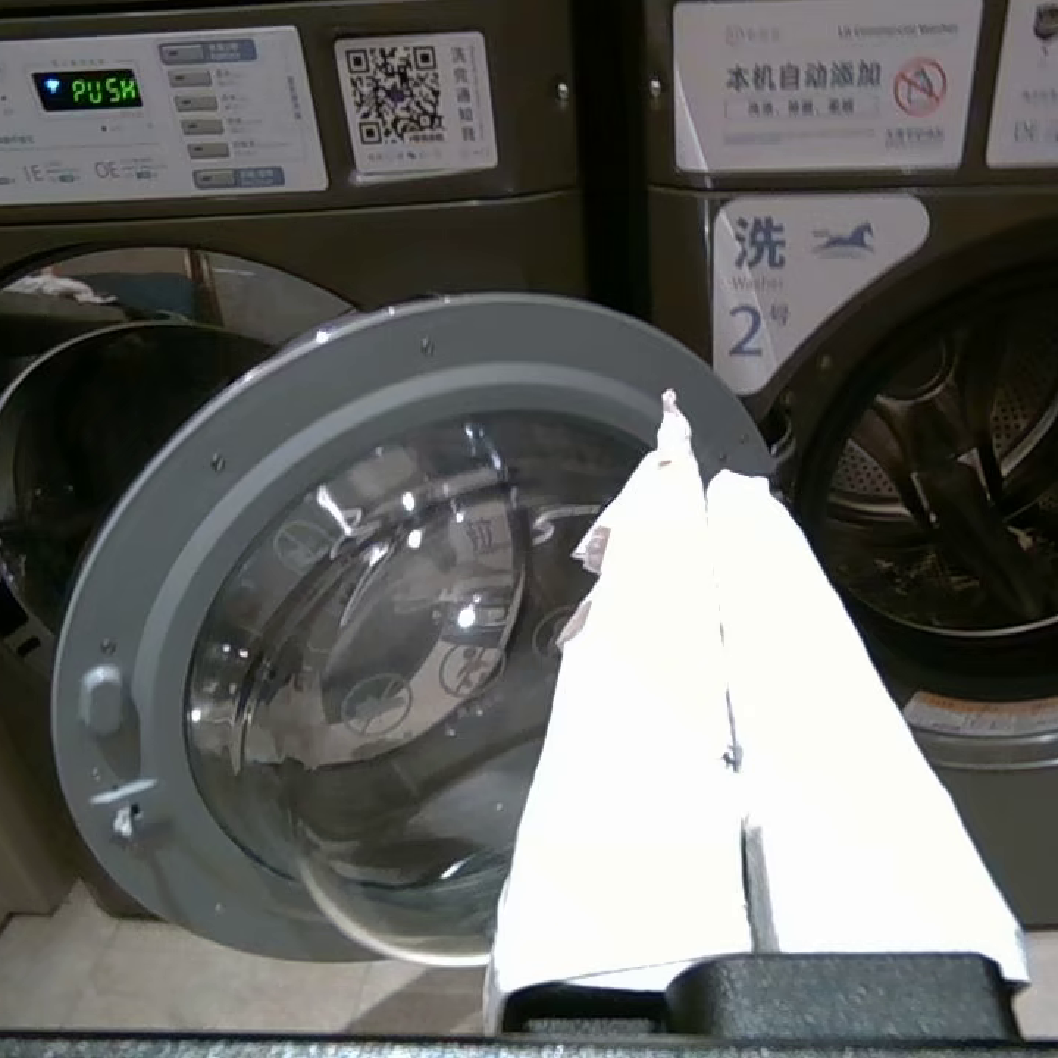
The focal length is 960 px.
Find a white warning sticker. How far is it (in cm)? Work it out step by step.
Pixel: (820, 83)
Edges: (673, 85), (970, 85)
Size in pixels = 970 - 673 = 297 px
Actual size: about 19.4 cm
Depth = focal length * actual size / size in pixels = 960 * 19.4 / 297 = 62.7 cm
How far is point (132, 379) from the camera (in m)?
0.790
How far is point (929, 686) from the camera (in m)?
0.983
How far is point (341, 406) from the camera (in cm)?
56.8
